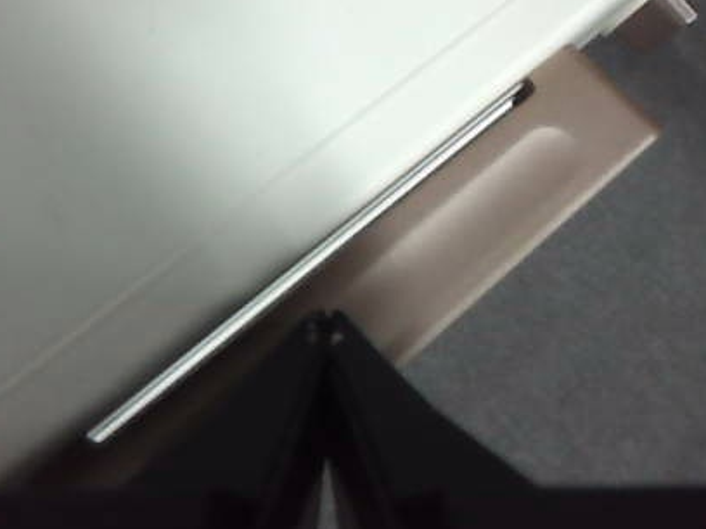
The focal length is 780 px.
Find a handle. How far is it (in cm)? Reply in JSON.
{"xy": [502, 199], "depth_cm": 15.2}
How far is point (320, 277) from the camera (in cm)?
14.2
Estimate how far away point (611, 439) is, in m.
0.34
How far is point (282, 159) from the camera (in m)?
0.14
